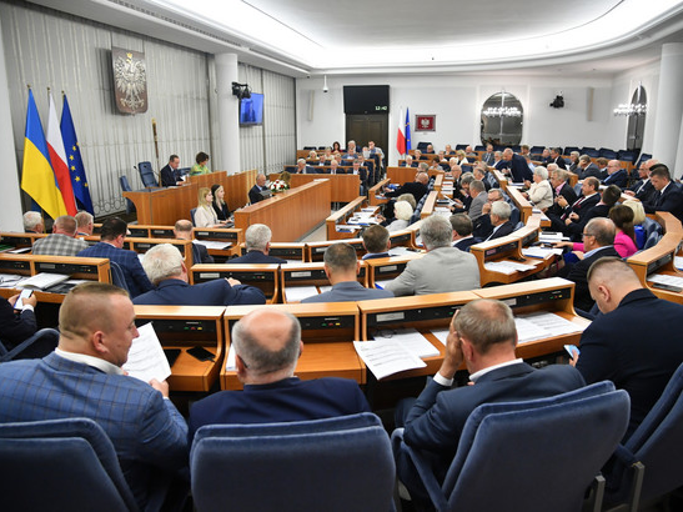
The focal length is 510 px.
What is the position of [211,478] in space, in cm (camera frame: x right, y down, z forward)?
(-34, 58, 135)

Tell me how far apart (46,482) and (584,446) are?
1.58 metres

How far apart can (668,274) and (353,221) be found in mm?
4217

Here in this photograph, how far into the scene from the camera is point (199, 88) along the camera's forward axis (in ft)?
41.0

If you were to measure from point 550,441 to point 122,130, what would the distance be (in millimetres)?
9857

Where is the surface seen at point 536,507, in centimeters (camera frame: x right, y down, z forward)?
(64, 82, 167)

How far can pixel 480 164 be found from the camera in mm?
11221

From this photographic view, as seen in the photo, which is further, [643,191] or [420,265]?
[643,191]

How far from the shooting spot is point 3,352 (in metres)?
2.86

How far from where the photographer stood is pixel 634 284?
2.40 metres

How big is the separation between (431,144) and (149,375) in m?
17.4

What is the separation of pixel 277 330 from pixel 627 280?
1.71 meters

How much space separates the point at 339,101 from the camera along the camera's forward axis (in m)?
19.6

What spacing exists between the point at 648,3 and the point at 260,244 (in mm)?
9892

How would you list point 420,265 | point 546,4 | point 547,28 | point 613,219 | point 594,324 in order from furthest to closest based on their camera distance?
1. point 547,28
2. point 546,4
3. point 613,219
4. point 420,265
5. point 594,324

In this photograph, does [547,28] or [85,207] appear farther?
[547,28]

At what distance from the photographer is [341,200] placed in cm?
1256

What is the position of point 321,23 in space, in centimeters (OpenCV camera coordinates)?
(-48, -563, 1242)

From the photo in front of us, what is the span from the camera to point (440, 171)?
42.6 ft

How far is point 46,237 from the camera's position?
436cm

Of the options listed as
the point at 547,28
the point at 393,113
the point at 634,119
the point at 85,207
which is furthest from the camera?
the point at 393,113

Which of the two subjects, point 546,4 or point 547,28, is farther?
point 547,28

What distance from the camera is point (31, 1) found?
24.1 feet
